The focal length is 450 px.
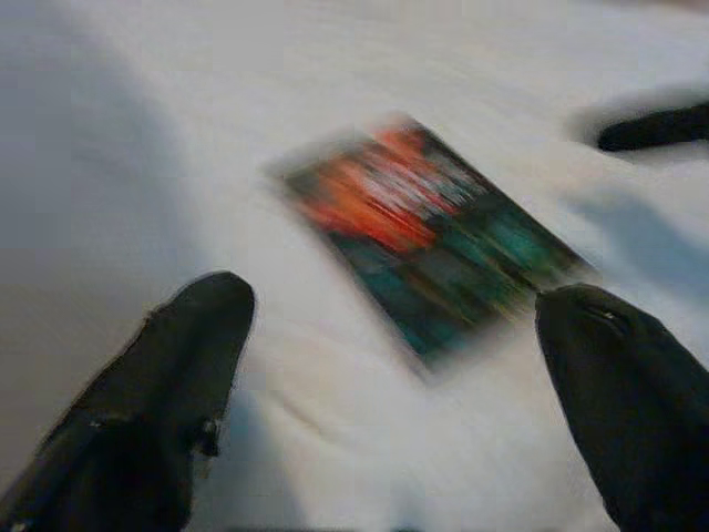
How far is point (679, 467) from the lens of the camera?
0.201ft

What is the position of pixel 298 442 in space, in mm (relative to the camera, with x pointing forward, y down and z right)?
(246, 94, -31)

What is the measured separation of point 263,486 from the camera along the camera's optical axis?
232mm

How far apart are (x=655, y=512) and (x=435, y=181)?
336mm

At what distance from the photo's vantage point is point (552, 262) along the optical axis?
0.336m

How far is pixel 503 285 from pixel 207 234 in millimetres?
216

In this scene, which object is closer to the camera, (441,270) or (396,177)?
(441,270)

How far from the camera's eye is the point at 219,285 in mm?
93

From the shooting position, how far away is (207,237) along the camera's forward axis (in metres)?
0.329

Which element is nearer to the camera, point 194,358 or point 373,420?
point 194,358

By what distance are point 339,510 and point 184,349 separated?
19.9cm

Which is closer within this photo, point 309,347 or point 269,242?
point 309,347

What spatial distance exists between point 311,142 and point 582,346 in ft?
1.183

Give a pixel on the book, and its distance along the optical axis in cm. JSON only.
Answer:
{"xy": [427, 249], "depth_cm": 33.0}

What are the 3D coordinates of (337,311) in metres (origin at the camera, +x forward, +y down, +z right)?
(0.295, 0.028, -0.012)

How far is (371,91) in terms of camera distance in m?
0.477

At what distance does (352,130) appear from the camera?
0.428 meters

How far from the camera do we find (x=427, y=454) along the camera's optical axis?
0.254 metres
